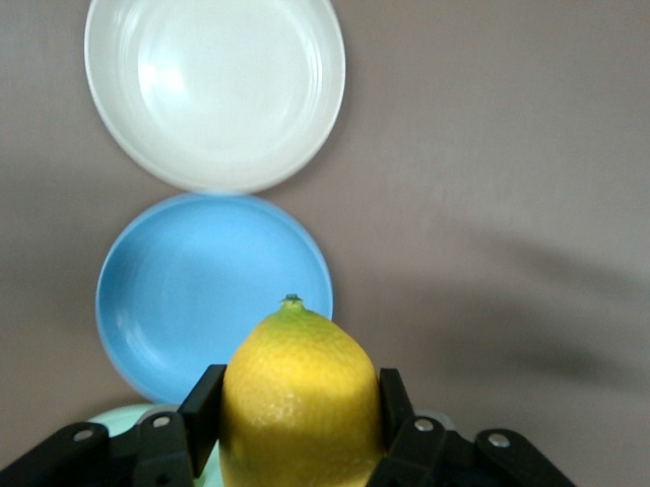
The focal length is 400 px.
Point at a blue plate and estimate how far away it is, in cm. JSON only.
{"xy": [204, 264], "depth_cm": 34.4}
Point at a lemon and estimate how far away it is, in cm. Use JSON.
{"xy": [301, 418], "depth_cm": 12.1}
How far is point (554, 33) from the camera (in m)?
0.355
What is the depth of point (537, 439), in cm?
42.5
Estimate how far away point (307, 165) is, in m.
0.344
